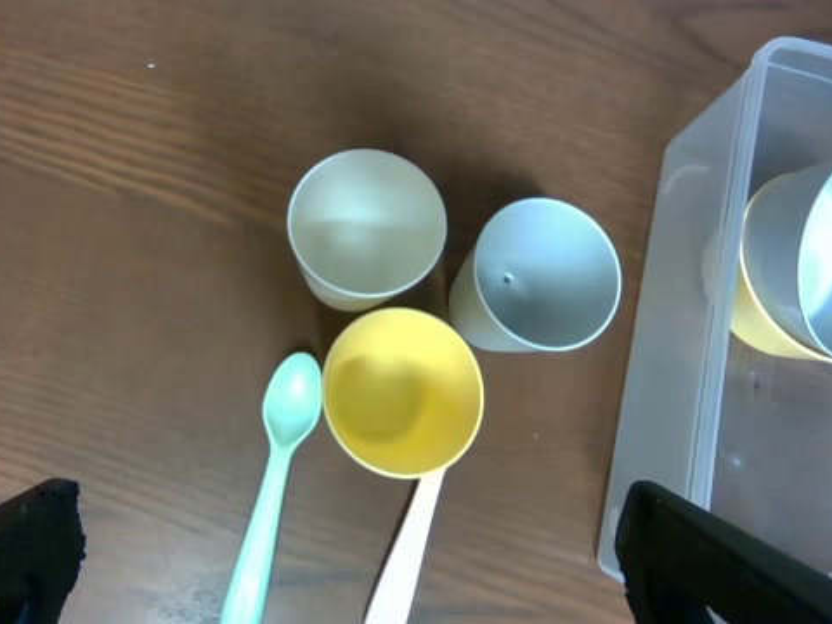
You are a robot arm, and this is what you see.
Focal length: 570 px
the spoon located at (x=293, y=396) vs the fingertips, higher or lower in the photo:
higher
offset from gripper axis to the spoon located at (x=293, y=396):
left: 1.1 inches / down: 4.5 inches
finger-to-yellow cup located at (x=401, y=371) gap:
9.6 inches
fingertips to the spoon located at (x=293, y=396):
9.2 inches
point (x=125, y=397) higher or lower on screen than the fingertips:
higher
